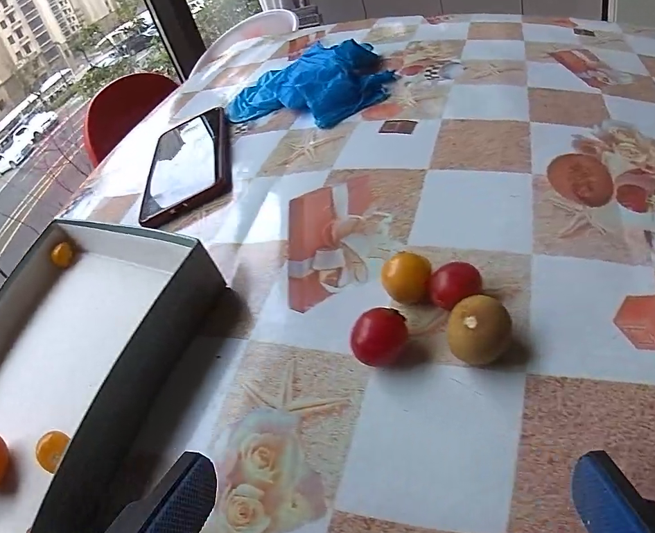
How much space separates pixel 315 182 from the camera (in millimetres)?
275

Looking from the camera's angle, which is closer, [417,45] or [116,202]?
[116,202]

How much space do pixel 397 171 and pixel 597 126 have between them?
0.150m

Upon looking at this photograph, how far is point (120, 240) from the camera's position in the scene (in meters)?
0.268

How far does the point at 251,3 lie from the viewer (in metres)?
1.559

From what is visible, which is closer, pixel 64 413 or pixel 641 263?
pixel 641 263

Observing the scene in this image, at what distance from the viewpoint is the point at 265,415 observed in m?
0.172

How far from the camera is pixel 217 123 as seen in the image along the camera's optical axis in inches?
14.95

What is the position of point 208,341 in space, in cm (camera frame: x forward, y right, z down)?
(21.0, -6.2, 3.7)

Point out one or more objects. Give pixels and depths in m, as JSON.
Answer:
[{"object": "checked table", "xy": [473, 416], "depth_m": 0.146}]

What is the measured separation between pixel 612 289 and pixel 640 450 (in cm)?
7.7

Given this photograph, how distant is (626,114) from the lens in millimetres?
251

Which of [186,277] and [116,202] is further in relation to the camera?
[116,202]

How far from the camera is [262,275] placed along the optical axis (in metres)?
0.231

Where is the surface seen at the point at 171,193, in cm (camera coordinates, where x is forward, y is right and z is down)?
(31.5, -12.2, -5.9)

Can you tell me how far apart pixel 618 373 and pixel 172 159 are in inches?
14.43

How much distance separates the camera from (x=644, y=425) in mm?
119

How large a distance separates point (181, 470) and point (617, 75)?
42.5 cm
